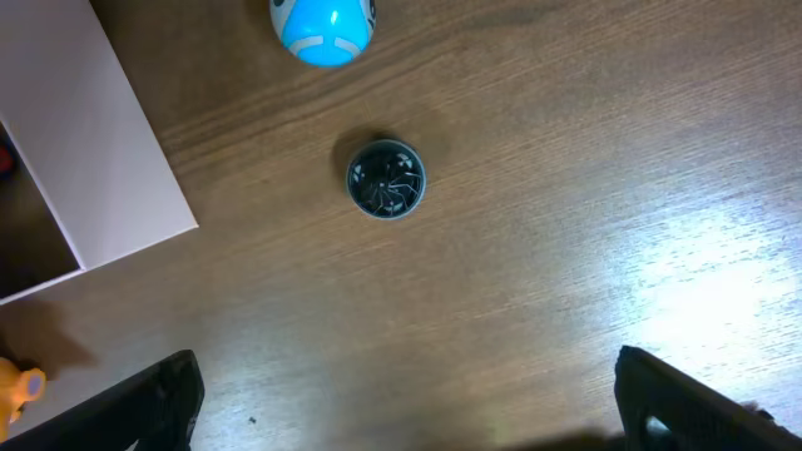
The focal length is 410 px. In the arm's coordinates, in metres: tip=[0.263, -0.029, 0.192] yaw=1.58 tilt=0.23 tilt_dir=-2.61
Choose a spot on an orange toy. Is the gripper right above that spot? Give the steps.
Orange toy: at (20, 382)
Where the gripper would land: (432, 209)
Error right in the picture ≈ -0.364 m
Error up in the picture ≈ -0.165 m
Picture right, in the arm's axes = (cos(yaw), sin(yaw)) = (cos(1.58), sin(1.58)) = (-0.009, 1.000)
Picture up, in the arm's axes = (-sin(yaw), cos(yaw)) = (-1.000, -0.009)
Move = error right × picture right + error up × picture up = -0.364 × (-0.009, 1.000) + (-0.165) × (-1.000, -0.009) = (0.168, -0.363) m
Target = tip + move = (0.263, -0.029) + (0.168, -0.363) = (0.431, -0.392) m
Length of the move = √(0.168² + (-0.363)²) = 0.400 m
Lined up (within 0.02 m)? 0.400 ≥ 0.02, so no
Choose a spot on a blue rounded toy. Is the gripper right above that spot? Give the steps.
Blue rounded toy: at (323, 26)
Where the gripper would land: (432, 209)
Error right in the picture ≈ -0.058 m
Error up in the picture ≈ 0.110 m
Picture right, in the arm's axes = (cos(yaw), sin(yaw)) = (cos(1.58), sin(1.58)) = (-0.009, 1.000)
Picture up, in the arm's axes = (-sin(yaw), cos(yaw)) = (-1.000, -0.009)
Move = error right × picture right + error up × picture up = -0.058 × (-0.009, 1.000) + 0.110 × (-1.000, -0.009) = (-0.109, -0.059) m
Target = tip + move = (0.263, -0.029) + (-0.109, -0.059) = (0.154, -0.088) m
Length of the move = √((-0.109)² + (-0.059)²) = 0.124 m
Lined up (within 0.02 m)? 0.124 ≥ 0.02, so no
